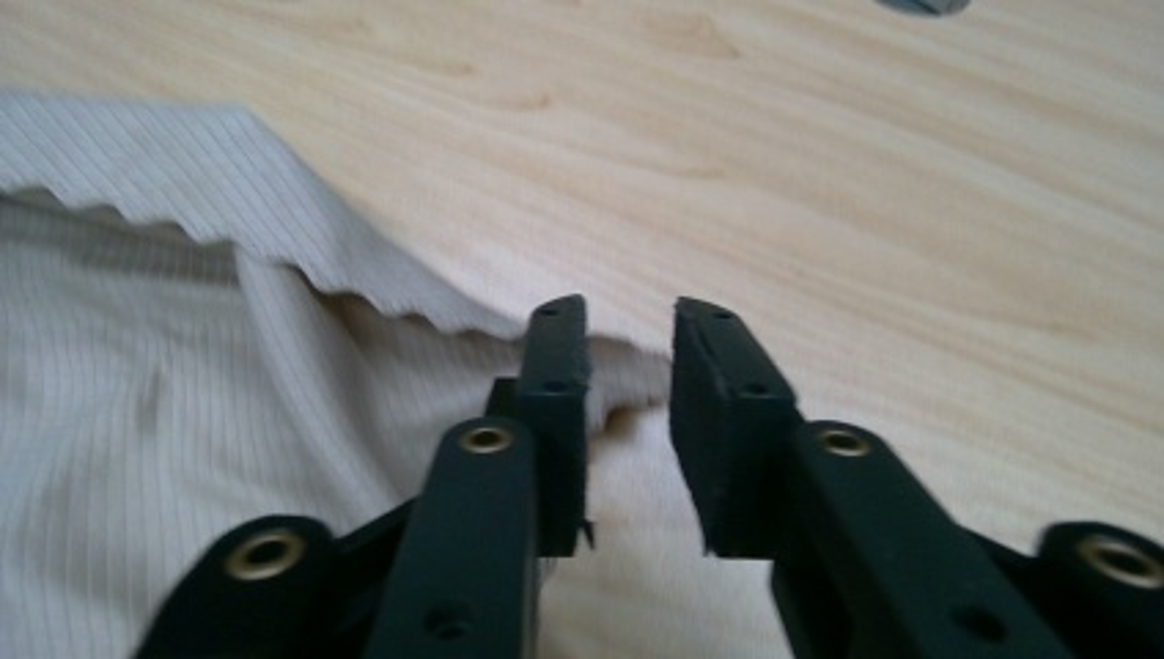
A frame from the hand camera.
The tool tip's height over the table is 4 centimeters.
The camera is 14 centimeters above the table.
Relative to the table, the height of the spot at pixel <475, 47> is 0 centimeters.
